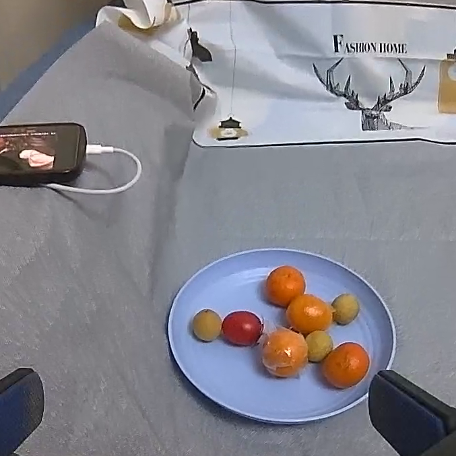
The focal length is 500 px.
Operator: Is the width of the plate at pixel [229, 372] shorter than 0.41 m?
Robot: Yes
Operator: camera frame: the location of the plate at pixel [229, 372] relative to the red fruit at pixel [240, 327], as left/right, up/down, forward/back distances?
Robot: Left 0.010 m, down 0.037 m, back 0.014 m
